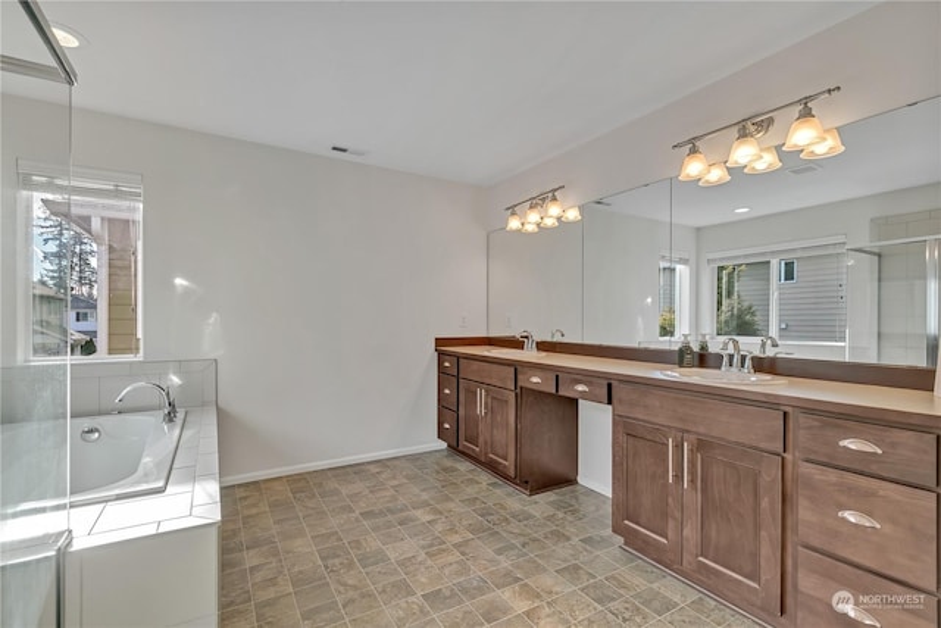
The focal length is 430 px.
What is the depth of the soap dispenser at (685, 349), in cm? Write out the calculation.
Opposite edges: (685, 334), (685, 367)
True span ≈ 18.3 cm
Apparent span = 367 − 334 = 33 px
Distance = focal length × true span / apparent span = 430 × 18.3 / 33 = 238.5 cm
